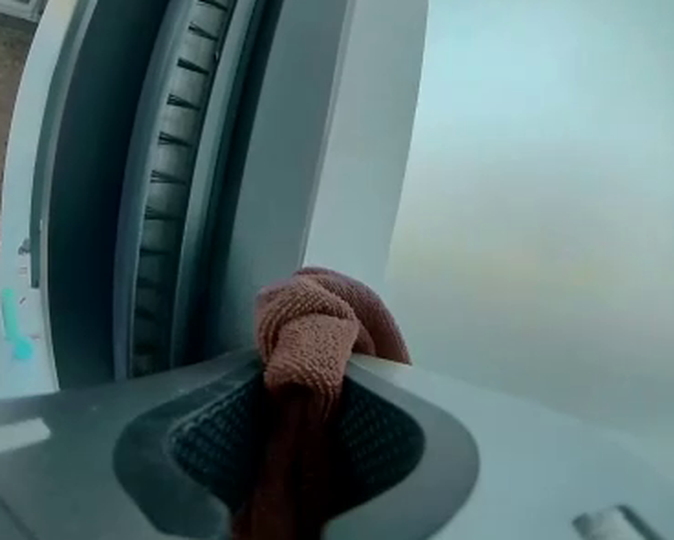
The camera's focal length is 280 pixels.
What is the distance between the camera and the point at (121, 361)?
10.6 cm

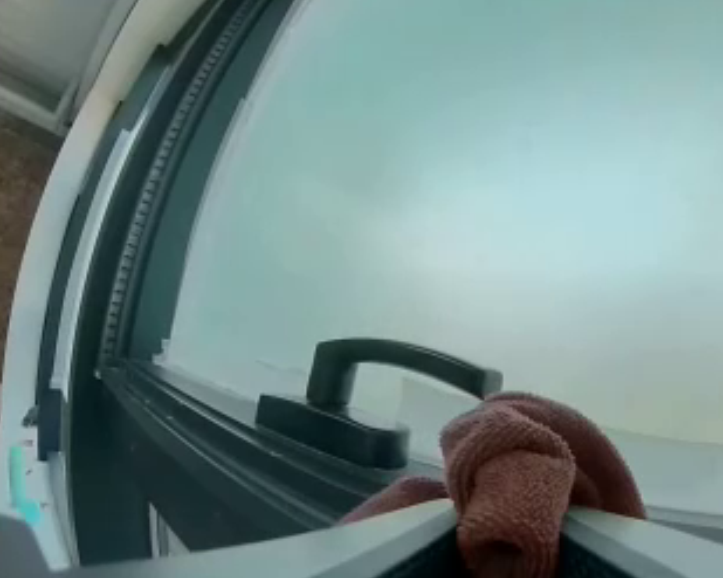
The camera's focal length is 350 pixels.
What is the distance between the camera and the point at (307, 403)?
21.2 cm

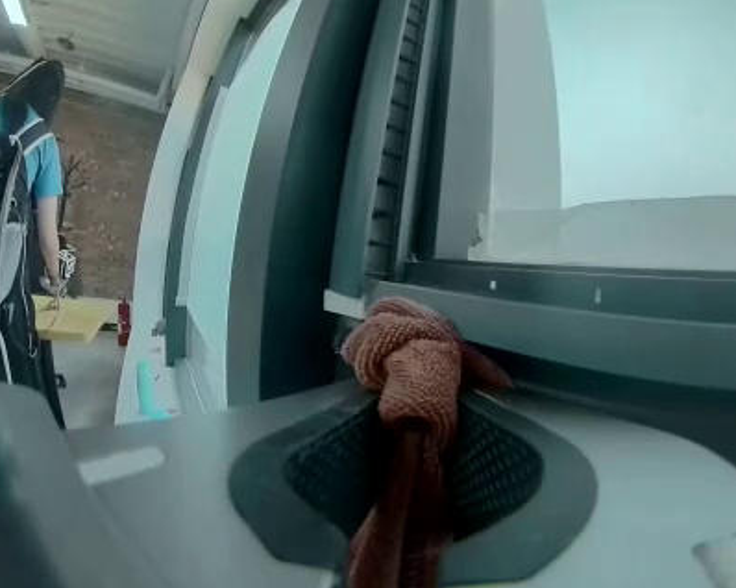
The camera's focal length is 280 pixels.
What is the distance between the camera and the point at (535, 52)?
12.3 cm

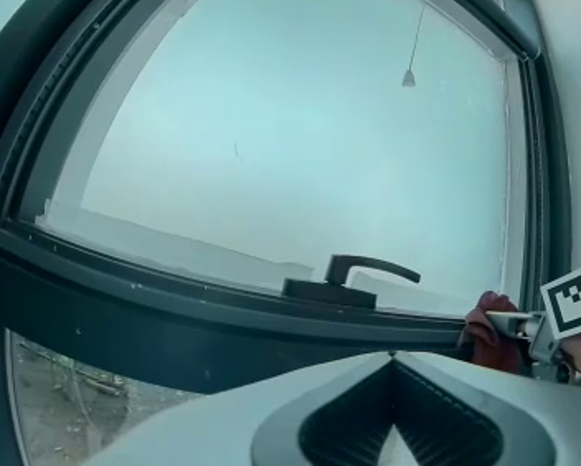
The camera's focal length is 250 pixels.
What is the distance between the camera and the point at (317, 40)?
36.9 cm

